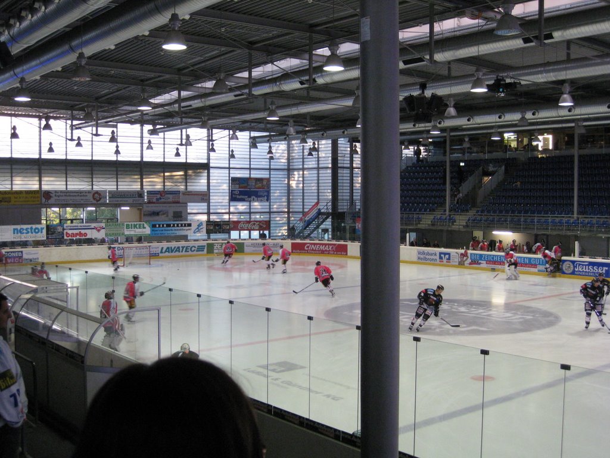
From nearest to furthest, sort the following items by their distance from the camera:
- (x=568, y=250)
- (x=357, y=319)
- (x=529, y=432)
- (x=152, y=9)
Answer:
(x=529, y=432) < (x=152, y=9) < (x=357, y=319) < (x=568, y=250)

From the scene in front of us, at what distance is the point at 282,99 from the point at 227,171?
1328 cm

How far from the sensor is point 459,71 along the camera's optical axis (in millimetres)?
22125

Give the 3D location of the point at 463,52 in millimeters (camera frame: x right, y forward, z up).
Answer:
(3775, 14898, 4186)

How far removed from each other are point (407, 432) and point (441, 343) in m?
0.96

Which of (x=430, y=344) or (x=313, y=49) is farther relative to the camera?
(x=313, y=49)

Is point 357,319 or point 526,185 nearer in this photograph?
point 357,319

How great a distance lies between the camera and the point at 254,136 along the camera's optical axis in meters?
34.2

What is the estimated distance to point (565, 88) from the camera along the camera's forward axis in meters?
17.4

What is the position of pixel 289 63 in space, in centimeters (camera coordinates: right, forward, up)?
(-51, 2034, 537)

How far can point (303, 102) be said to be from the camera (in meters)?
28.1

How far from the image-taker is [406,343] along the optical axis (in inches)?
257

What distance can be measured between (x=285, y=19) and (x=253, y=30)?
117cm

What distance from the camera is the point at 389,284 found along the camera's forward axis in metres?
4.68

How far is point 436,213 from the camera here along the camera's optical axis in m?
36.3

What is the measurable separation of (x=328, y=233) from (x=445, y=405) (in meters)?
32.2

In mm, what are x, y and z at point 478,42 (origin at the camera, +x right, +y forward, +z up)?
(3938, 14258, 4250)

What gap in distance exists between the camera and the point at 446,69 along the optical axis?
21.3 m

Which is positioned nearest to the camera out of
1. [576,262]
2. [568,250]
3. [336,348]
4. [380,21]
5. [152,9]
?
[380,21]

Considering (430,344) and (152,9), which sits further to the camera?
(152,9)

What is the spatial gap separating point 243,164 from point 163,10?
3060 centimetres

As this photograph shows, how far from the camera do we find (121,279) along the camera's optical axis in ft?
42.7

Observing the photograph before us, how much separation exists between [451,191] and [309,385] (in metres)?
32.7
